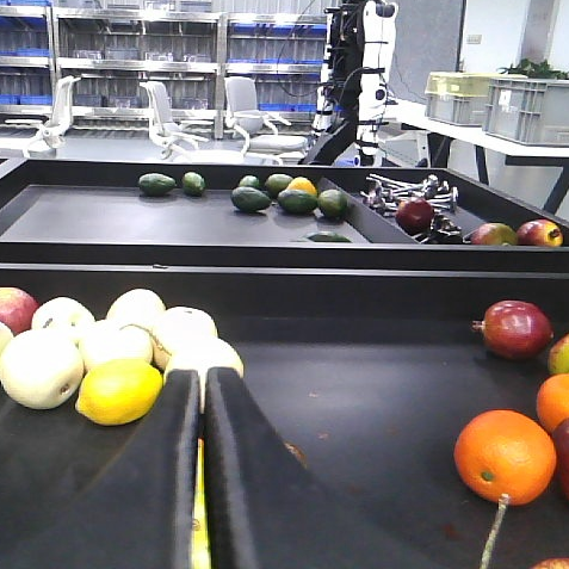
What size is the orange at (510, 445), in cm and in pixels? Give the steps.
Real size ≈ 8.0 cm
Edges: (484, 498), (525, 416)
Size in pixels = sqrt((525 - 484)^2 + (498 - 416)^2) = 92 px
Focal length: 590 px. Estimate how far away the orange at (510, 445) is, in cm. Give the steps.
Depth = focal length * real size / size in pixels = 590 * 8.0 / 92 = 51.3 cm
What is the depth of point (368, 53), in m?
2.268
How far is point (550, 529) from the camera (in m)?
0.492
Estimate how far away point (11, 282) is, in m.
0.839
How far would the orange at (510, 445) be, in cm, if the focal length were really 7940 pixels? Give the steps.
Depth = focal length * real size / size in pixels = 7940 * 8.0 / 92 = 690.4 cm
